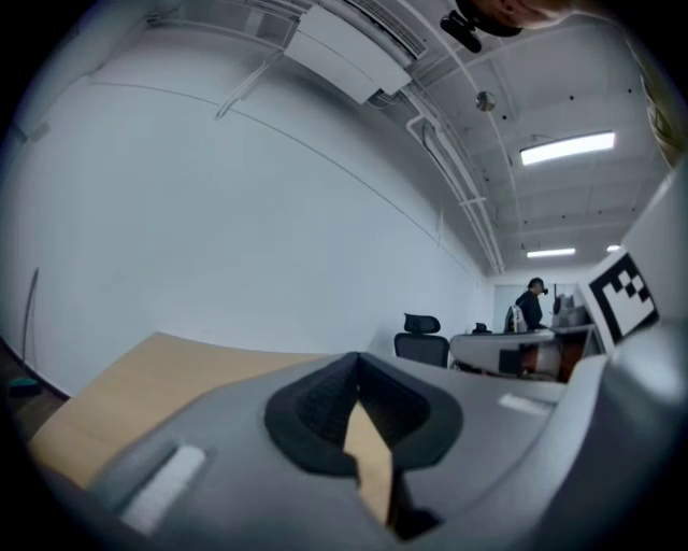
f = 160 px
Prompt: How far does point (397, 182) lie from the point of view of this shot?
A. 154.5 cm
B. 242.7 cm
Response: A

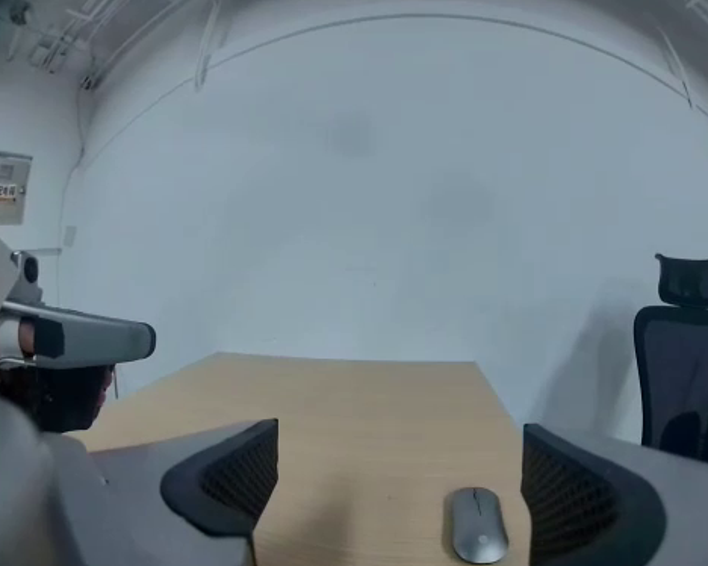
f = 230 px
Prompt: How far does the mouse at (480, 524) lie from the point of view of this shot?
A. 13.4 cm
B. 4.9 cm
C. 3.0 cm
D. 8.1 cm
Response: A

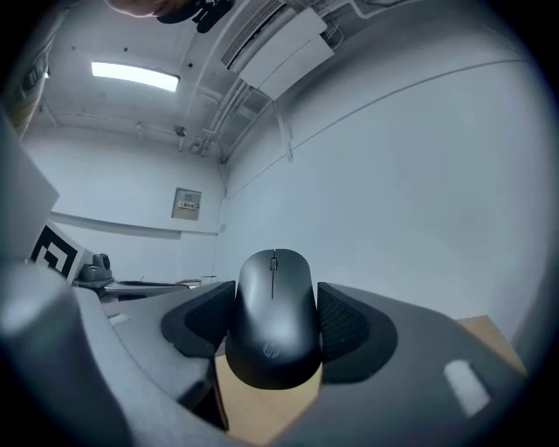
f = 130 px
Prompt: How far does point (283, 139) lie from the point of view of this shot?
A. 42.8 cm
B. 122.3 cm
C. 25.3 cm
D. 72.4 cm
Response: B

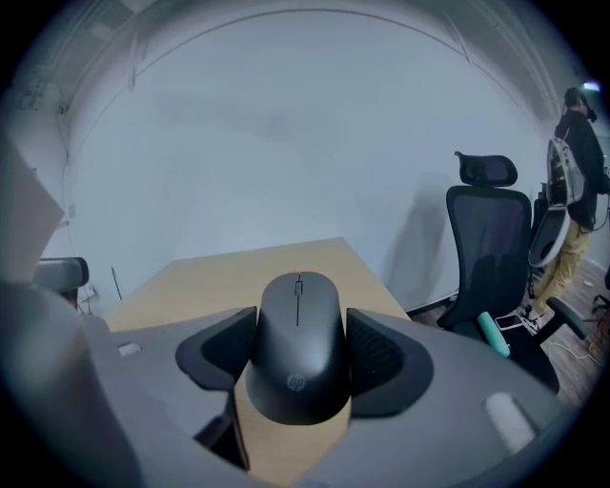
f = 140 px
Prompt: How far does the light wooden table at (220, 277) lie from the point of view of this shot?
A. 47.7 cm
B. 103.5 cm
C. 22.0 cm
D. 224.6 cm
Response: A

